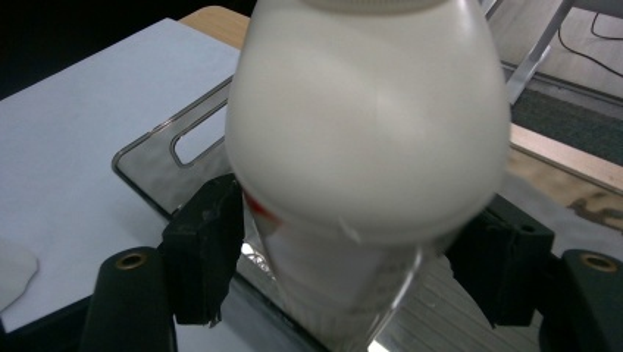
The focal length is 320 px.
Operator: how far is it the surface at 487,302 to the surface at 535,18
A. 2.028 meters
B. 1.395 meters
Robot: A
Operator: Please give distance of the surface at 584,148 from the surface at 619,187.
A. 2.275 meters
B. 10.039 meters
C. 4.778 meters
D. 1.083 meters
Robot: D
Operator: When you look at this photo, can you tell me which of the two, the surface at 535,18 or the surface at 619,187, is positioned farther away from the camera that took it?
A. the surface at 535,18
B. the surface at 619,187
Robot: A
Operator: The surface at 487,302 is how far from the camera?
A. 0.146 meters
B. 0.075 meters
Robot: B
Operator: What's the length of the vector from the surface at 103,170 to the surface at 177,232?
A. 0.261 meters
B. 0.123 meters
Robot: A
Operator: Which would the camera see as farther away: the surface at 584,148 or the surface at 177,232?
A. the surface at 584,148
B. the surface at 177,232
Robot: A
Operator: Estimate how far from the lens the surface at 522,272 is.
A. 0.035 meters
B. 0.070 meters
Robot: B
